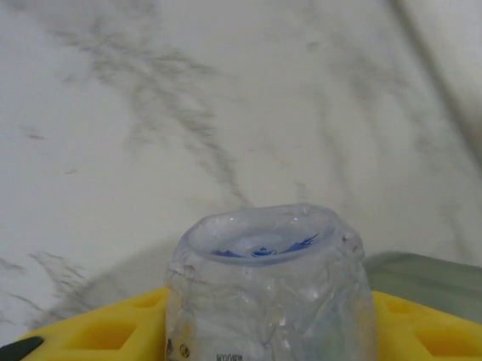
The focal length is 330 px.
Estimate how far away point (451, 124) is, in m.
0.37
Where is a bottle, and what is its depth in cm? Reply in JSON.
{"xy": [270, 322], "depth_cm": 6.7}
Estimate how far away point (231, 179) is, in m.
0.24
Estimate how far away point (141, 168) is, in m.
0.21
